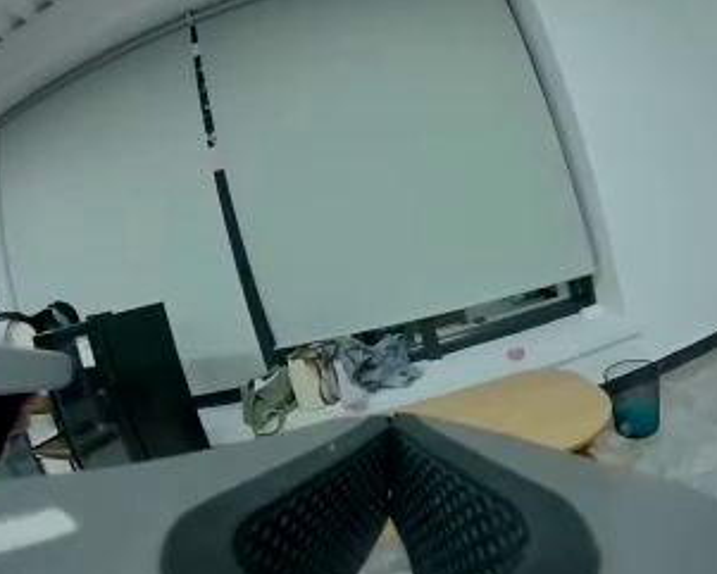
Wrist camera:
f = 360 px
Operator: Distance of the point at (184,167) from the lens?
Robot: 1.71m
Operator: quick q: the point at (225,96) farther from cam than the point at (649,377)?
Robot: yes
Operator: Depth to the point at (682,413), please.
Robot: 1.16m
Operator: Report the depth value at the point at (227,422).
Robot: 1.74m
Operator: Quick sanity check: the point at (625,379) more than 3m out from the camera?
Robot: no
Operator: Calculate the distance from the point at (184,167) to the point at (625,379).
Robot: 2.28m
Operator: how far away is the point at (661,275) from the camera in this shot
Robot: 1.38m
